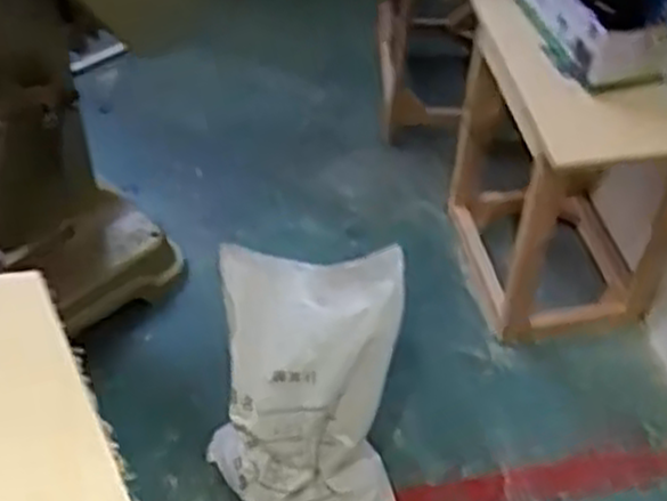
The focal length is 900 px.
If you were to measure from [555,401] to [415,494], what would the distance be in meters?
0.312

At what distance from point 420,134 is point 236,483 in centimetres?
90.4

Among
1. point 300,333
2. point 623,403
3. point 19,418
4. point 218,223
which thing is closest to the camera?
point 19,418

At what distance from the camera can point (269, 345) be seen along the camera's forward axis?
1.411m

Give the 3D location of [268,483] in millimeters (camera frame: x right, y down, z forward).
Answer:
(-101, 362, 1392)

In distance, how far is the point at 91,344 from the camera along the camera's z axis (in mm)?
1681

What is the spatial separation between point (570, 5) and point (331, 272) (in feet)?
1.823

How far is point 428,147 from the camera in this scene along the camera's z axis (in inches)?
77.38

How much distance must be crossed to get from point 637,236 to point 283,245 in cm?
69.3

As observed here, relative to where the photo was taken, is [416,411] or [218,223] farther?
[218,223]

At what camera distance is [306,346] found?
4.605ft

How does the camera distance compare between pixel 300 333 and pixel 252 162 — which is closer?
pixel 300 333

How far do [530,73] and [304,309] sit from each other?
0.523 m

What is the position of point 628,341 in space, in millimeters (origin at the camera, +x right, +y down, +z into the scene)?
(543, 168, 1648)

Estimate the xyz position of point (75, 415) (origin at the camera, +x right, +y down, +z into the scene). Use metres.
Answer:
(-0.181, 0.116, 0.628)

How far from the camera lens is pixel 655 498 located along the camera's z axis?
1.480 meters

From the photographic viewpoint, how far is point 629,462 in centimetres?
152.0

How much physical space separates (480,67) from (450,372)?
56.0 centimetres

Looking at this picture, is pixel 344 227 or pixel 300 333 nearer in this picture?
pixel 300 333

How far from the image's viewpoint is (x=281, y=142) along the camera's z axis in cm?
195.8

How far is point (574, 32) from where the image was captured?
1.373 metres

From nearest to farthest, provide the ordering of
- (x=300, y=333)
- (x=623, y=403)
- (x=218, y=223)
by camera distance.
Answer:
(x=300, y=333) → (x=623, y=403) → (x=218, y=223)

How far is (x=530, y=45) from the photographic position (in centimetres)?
146.3
